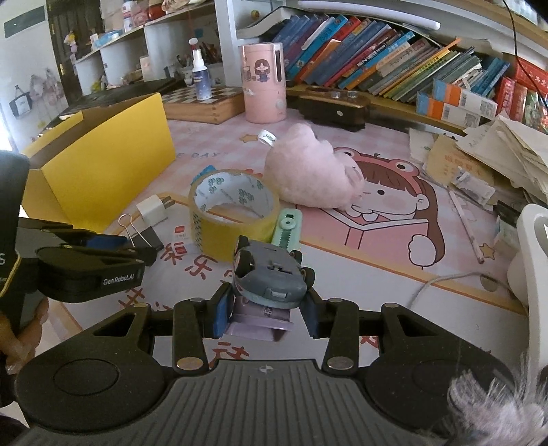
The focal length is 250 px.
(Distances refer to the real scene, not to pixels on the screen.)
What distance is there between the spot at <324, 345> and the spot at <106, 304>?
Answer:
Around 7.8 inches
What's the depth of the spot at <376, 321> in this frame?
Answer:
Around 3.2 inches
Along the optical axis, what's the offset from the spot at <324, 345> to the spot at <104, 165>?
Answer:
Around 3.5 inches
